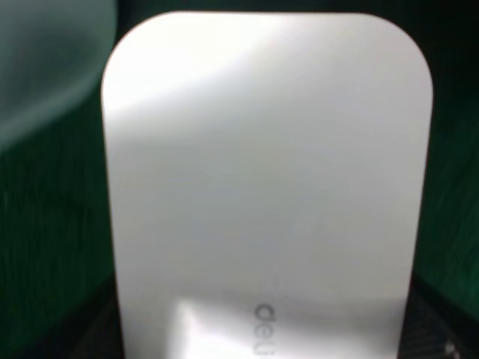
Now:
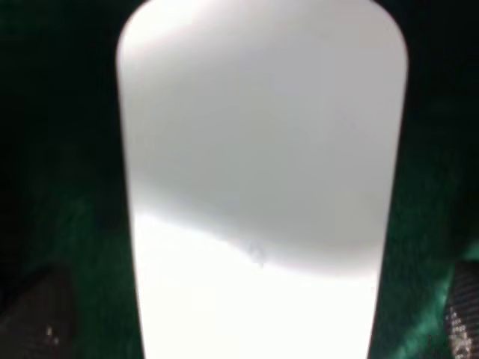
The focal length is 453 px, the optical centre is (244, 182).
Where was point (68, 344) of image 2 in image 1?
on the gripper
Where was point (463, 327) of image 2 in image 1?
on the gripper
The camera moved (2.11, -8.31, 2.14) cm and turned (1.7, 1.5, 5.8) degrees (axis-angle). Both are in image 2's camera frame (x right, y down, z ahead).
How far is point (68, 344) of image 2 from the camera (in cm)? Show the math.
Same point in image 1: it moves with the camera, so can't triangulate
Depth by eye ≈ 8.9 cm
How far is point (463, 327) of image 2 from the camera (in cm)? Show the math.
Same point in image 1: it moves with the camera, so can't triangulate
Depth by eye ≈ 9.2 cm
